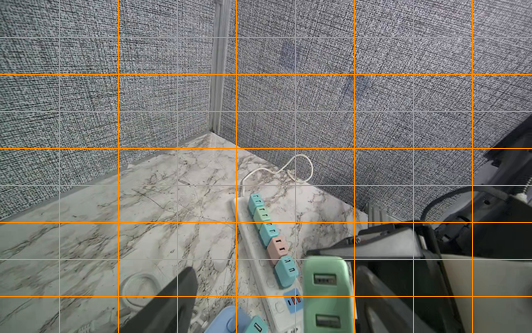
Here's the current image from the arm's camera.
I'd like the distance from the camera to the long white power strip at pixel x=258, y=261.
It's roughly 38.8cm from the lens.
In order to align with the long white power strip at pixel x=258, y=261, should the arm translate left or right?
For the long white power strip at pixel x=258, y=261, it's left.
